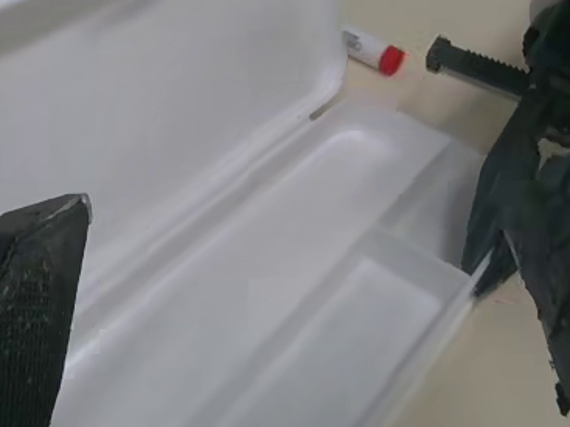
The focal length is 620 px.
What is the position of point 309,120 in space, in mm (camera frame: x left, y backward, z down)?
(-11, -286, -44)

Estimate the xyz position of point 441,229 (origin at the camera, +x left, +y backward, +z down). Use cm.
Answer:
(-6.1, -24.6, 0.6)

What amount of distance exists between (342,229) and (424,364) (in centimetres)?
6.1

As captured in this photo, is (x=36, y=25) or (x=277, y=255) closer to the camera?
(x=36, y=25)

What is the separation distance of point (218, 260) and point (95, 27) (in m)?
0.092

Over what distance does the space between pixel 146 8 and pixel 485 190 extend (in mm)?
135

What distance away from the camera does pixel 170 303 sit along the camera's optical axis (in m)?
0.212

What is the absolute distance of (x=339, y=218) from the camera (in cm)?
24.5

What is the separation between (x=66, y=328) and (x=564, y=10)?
0.601ft

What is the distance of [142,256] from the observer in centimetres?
22.1

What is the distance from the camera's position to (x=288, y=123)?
0.282 meters

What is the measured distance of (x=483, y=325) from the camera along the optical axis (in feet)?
0.711

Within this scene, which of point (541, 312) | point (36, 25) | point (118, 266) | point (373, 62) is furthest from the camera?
point (373, 62)

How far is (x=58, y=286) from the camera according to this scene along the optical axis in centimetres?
8.6

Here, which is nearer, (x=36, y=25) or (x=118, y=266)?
(x=36, y=25)

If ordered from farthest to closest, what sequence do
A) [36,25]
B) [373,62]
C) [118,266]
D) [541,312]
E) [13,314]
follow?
[373,62] → [118,266] → [36,25] → [541,312] → [13,314]

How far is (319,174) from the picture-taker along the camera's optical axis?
26.0cm

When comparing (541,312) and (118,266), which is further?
(118,266)

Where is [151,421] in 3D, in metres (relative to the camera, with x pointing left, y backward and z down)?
(0.040, -0.185, 0.061)

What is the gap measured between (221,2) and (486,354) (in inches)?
6.32

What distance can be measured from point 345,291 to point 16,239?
160 millimetres

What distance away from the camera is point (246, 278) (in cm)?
22.1

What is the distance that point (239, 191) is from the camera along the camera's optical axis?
0.808 ft
